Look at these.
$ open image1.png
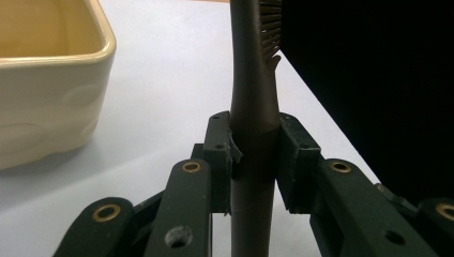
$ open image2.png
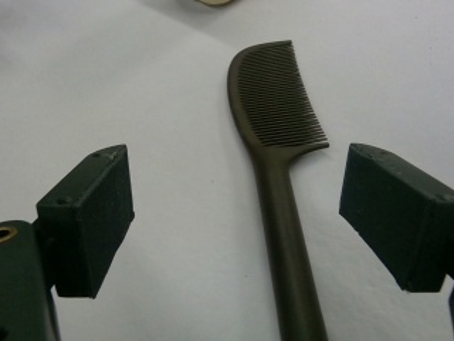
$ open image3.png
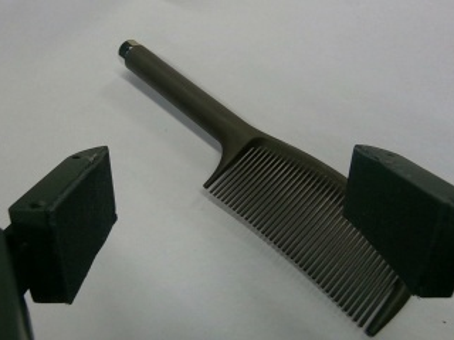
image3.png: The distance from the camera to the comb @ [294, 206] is 161 millimetres.
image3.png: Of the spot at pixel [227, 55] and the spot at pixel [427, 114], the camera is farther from the spot at pixel [227, 55].
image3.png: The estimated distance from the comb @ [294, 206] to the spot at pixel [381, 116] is 79 millimetres.
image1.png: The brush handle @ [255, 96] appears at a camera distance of 86 millimetres.
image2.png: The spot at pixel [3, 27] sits 339 millimetres from the camera.
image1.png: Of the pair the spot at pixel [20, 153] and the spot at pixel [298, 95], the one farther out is the spot at pixel [298, 95].
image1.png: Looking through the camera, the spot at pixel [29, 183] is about 162 millimetres away.
